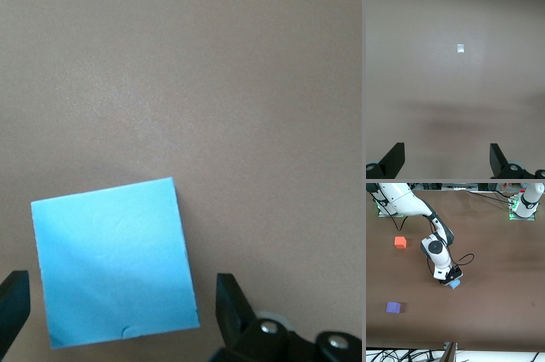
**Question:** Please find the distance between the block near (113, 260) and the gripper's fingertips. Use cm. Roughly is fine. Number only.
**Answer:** 4

